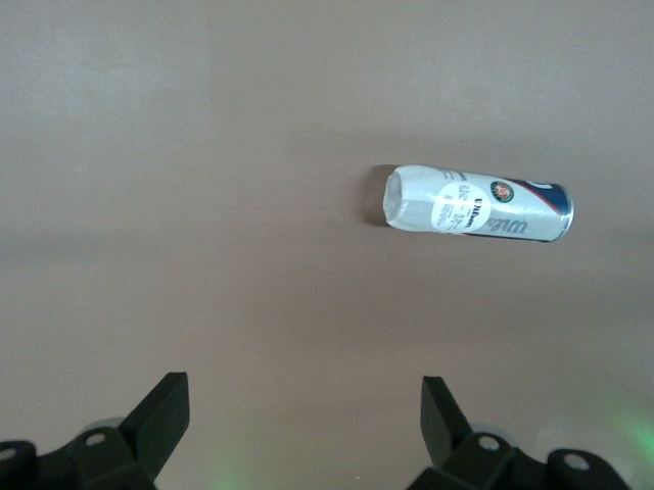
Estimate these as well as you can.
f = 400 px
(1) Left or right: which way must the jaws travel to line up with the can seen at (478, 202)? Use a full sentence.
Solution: To bring the tool in line with the can seen at (478, 202), nudge it right.
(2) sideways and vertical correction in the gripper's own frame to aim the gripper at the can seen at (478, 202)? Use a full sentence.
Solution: In the end effector's frame, pointing the fingers straight at the can seen at (478, 202) calls for a shift of 17.2 cm to the right and 9.0 cm up.
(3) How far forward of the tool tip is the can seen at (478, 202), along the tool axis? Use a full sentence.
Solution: To be level with the can seen at (478, 202), the gripper must still advance 27.8 cm.
